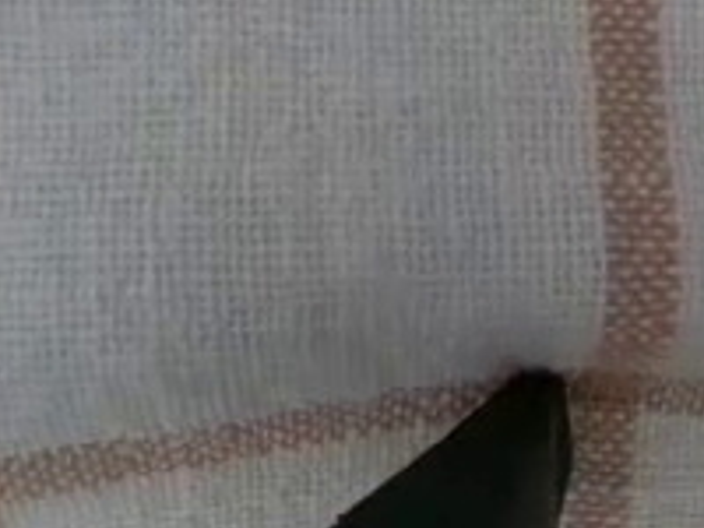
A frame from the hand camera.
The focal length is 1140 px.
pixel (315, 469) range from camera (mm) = 112
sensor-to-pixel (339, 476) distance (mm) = 112
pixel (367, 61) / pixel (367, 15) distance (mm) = 4
